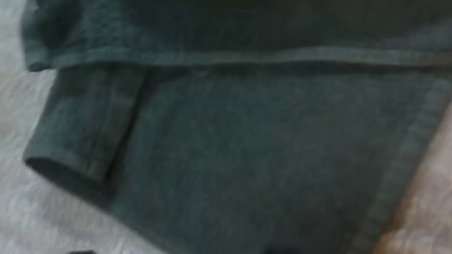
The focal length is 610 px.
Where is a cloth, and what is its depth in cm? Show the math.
Location: (255, 85)
Edges: (51, 94), (434, 127)
Size in the image = √((434 − 51)² + (127 − 94)²) = 384 px
Real size ≈ 23.0 cm
Depth = focal length × real size / size in the image = 610 × 23.0 / 384 = 36.5 cm
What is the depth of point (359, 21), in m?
0.342
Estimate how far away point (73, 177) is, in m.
0.396
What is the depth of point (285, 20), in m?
0.358
